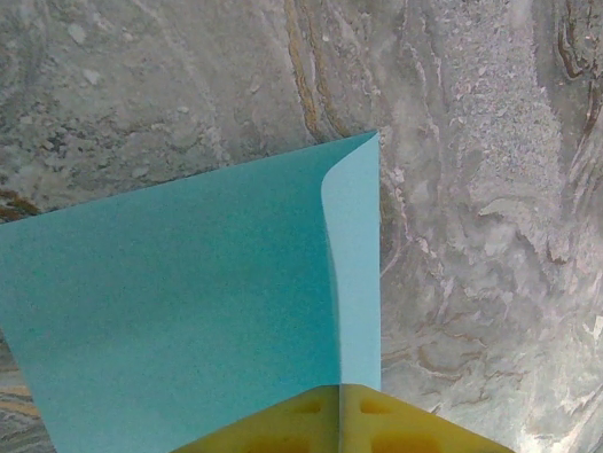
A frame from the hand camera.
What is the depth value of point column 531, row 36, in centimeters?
Maybe 16.1 cm.
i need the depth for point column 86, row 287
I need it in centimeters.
Looks like 9.1 cm.
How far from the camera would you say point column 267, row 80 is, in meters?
That's 0.103 m.
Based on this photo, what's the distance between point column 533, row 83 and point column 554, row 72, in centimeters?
About 1.6 cm apart.
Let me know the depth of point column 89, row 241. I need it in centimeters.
Depth: 8.9 cm.
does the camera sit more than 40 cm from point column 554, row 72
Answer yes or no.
No
